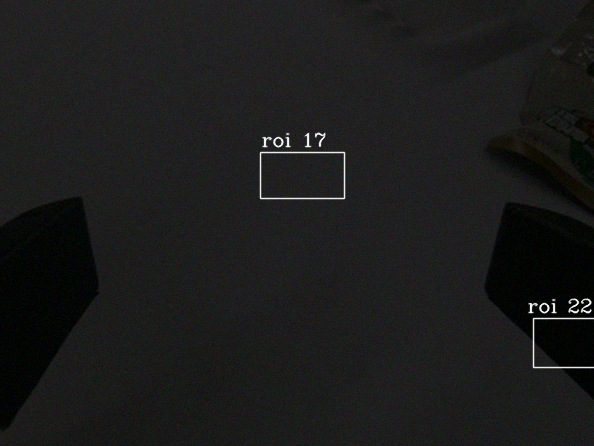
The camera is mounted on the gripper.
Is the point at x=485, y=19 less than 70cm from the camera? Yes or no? yes
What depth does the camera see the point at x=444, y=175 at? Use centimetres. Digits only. 22.2
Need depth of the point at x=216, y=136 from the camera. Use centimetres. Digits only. 20.5
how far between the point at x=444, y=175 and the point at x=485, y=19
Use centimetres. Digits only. 19.0
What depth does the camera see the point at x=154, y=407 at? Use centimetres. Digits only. 12.7
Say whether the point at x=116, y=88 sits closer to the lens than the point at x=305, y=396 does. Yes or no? no
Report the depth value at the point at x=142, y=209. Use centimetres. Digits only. 17.0
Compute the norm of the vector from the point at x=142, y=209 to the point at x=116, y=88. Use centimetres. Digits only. 8.5
